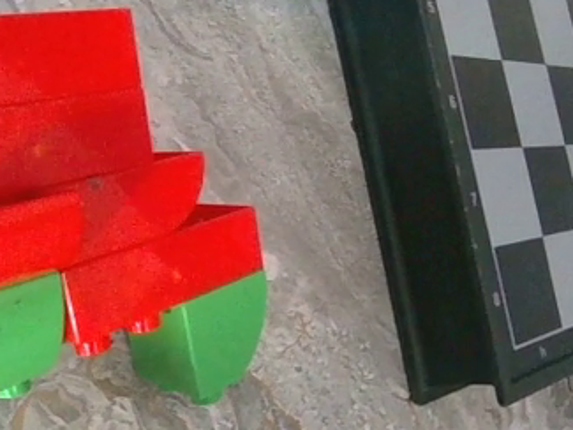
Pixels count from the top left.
Operator: From this vantage point, how far off is pixel column 311, row 316? Give it in mm.
Robot: 265mm
Operator: Distance between pixel column 247, row 99 and pixel column 311, row 316 please
Give it in mm.
Robot: 86mm
Operator: Which lies at a shorter distance from the camera: pixel column 572, row 311 or pixel column 247, row 99?
Robot: Pixel column 247, row 99
Operator: I need to know: is pixel column 457, row 222 nearer the camera than pixel column 90, row 154 is? Yes or no?
Robot: No
Operator: Find the depth of pixel column 304, row 385. Give it in mm.
Robot: 256mm
Operator: How far is pixel column 90, row 154 to pixel column 210, row 39? Give it in mm.
Robot: 112mm
Operator: How far does pixel column 210, row 39 lie from the point of view of this shot? Give it in mm.
Robot: 258mm
